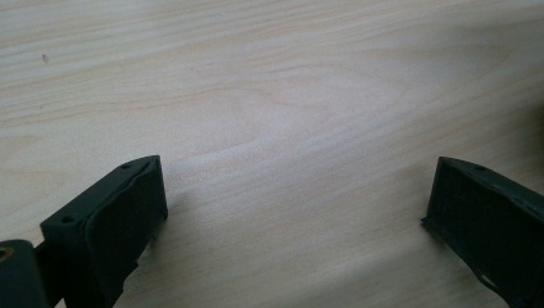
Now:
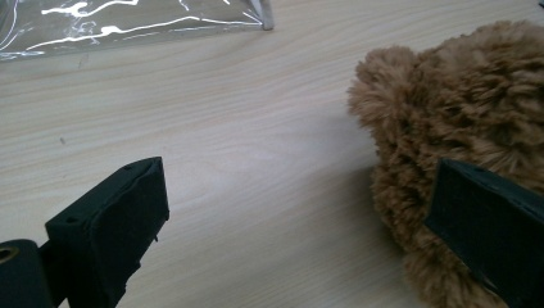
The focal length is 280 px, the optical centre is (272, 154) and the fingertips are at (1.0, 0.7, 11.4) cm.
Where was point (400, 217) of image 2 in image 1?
out of view
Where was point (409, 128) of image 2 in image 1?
out of view
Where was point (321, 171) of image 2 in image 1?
[454, 108]
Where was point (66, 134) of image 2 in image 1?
[51, 49]
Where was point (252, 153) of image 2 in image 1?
[331, 78]
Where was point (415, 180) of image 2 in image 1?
out of view
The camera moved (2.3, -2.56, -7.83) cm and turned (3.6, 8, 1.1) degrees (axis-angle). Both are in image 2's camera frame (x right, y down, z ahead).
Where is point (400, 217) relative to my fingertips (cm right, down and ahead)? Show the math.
In image 1: out of view, so can't triangulate
Estimated depth ≈ 14.2 cm
Right of the camera = (x − centre x) × depth ÷ focal length = (400 − 272) × 14.2 ÷ 280 = 6.5 cm
Down from the camera = (y − centre y) × depth ÷ focal length = (217 − 154) × 14.2 ÷ 280 = 3.2 cm
From the fingertips = (right, down, depth) − fingertips = (6.5, 3.2, 14.2) − (1.0, 0.7, 11.4) = (5.5, 2.5, 2.8) cm
Is that point where the fingertips would close? no
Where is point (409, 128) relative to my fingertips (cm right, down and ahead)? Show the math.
In image 1: out of view, so can't triangulate
Estimated depth ≈ 12.7 cm
Right of the camera = (x − centre x) × depth ÷ focal length = (409 − 272) × 12.7 ÷ 280 = 6.2 cm
Down from the camera = (y − centre y) × depth ÷ focal length = (128 − 154) × 12.7 ÷ 280 = -1.2 cm
From the fingertips = (right, down, depth) − fingertips = (6.2, -1.2, 12.7) − (1.0, 0.7, 11.4) = (5.2, -1.9, 1.3) cm
Is that point where the fingertips would close? no
